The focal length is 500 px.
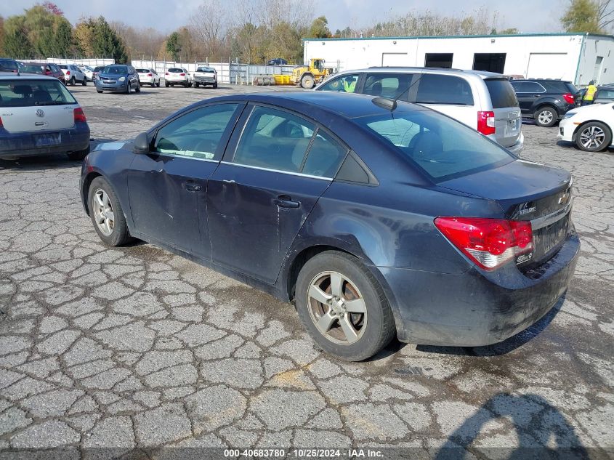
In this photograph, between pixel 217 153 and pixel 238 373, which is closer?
pixel 238 373

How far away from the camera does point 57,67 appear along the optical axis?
31.8 meters

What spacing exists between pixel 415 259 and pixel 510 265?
0.52 m

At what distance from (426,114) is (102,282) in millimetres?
3044

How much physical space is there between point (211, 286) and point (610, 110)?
36.6ft

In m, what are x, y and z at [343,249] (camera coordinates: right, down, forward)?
(0.22, 0.12, 2.98)

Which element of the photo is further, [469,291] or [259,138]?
[259,138]

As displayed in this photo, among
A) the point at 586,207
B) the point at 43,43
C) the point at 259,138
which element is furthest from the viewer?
the point at 43,43

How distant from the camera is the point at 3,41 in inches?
2931

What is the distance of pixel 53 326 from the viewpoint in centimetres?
355

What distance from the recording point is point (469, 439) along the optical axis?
2.54 metres

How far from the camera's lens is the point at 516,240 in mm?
2730

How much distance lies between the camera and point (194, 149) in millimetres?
4043

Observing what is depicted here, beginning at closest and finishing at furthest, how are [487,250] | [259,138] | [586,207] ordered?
[487,250]
[259,138]
[586,207]

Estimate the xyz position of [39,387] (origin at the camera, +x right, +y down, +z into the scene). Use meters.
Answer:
(-1.54, 0.91, 2.88)

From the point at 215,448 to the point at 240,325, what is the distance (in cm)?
123

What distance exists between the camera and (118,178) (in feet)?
15.2

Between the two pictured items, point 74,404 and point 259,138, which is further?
point 259,138

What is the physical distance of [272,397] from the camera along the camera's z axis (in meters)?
2.84

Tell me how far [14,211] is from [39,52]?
263 feet

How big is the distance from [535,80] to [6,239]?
60.4 feet

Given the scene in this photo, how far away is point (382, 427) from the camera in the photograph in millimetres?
2619

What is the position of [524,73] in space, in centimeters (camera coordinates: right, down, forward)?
(1600, -1147, 3659)
